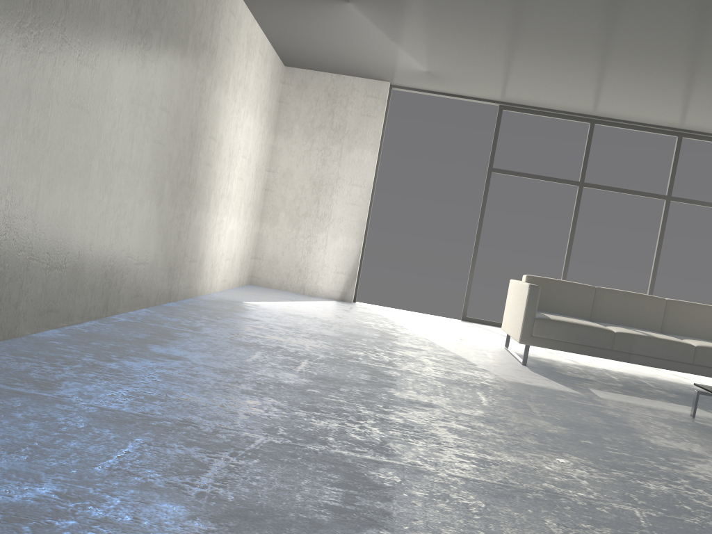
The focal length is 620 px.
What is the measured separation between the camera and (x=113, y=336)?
314cm

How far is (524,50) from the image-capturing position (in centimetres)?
516

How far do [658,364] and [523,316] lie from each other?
3.32 ft

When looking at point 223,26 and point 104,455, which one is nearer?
point 104,455

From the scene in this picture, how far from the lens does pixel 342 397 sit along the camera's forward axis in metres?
2.70

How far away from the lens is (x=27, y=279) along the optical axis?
2781 millimetres

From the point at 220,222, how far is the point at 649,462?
4059mm

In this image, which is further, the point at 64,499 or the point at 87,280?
the point at 87,280

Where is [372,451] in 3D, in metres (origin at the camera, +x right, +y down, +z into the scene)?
(0.05, 0.62, 2.06)

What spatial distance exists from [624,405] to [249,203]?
416cm

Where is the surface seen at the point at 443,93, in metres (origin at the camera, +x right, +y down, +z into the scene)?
(0.99, -1.95, 6.93)

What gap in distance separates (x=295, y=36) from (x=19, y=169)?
3.77m

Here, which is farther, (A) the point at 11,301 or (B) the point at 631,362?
(B) the point at 631,362

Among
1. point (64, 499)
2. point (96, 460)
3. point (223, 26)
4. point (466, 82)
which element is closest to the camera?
point (64, 499)

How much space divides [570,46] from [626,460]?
357cm

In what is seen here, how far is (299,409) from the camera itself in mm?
2402

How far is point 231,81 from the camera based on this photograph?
5.18m

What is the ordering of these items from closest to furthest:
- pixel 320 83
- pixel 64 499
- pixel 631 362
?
pixel 64 499
pixel 631 362
pixel 320 83

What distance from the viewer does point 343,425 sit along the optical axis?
7.51ft

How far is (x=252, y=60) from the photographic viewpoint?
567cm

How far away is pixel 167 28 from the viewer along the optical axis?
3.77m

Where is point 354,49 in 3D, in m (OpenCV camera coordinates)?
(-0.01, -2.08, 5.92)

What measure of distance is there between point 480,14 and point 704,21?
1486 mm
